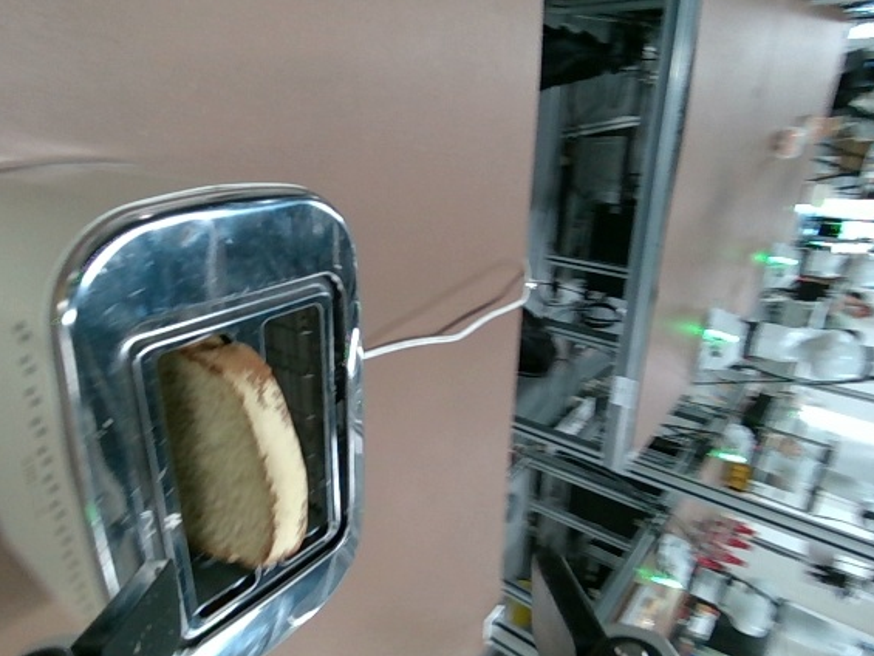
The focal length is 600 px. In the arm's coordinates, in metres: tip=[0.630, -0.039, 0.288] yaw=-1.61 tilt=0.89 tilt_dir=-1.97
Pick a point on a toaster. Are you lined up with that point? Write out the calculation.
Toaster: at (6, 362)
Spot straight below the gripper: (141, 430)
Gap right in the picture: about -0.024 m
Gap up in the picture: about 0.021 m
Picture right, in the arm's axes = (cos(yaw), sin(yaw)) = (cos(-1.61), sin(-1.61)) = (-0.039, -0.999)
Picture up, in the arm's axes = (-sin(yaw), cos(yaw)) = (0.999, -0.039)
Move = gap right * picture right + gap up * picture up = -0.024 * (-0.039, -0.999) + 0.021 * (0.999, -0.039) = (0.022, 0.023) m
Target = tip + move = (0.630, -0.039) + (0.022, 0.023) = (0.652, -0.016) m
Distance to move = sqrt(0.022^2 + 0.023^2) = 0.032 m
Lined up (within 0.02 m)? 0.032 >= 0.02, so no
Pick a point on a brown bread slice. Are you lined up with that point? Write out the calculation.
Brown bread slice: at (232, 447)
Spot straight below the gripper: (141, 430)
Gap right in the picture: about 0.029 m
Gap up in the picture: about -0.015 m
Picture right, in the arm's axes = (cos(yaw), sin(yaw)) = (cos(-1.61), sin(-1.61)) = (-0.039, -0.999)
Picture up, in the arm's axes = (-sin(yaw), cos(yaw)) = (0.999, -0.039)
Move = gap right * picture right + gap up * picture up = 0.029 * (-0.039, -0.999) + (-0.015) * (0.999, -0.039) = (-0.016, -0.028) m
Target = tip + move = (0.630, -0.039) + (-0.016, -0.028) = (0.614, -0.067) m
Distance to move = sqrt((-0.016)^2 + (-0.028)^2) = 0.032 m
Lined up (within 0.02 m)? 0.032 >= 0.02, so no
